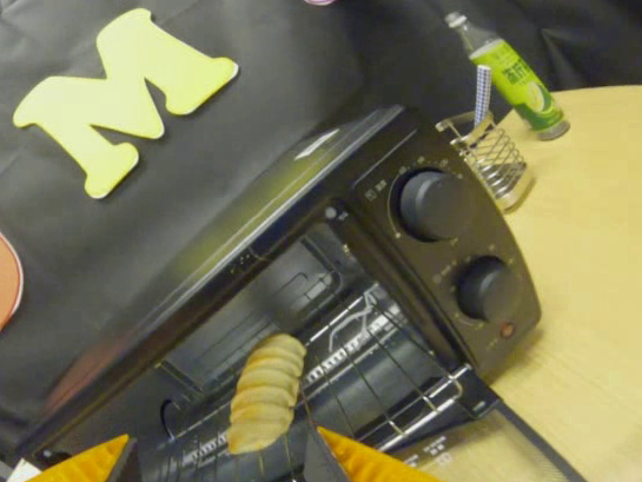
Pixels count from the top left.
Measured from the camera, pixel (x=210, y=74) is 23 inches away.
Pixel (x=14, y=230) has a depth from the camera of 20 inches.
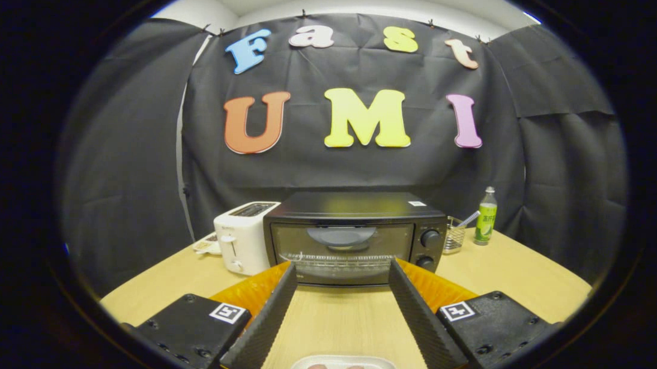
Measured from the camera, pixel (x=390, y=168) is 28 inches away.
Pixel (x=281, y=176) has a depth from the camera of 29 inches.
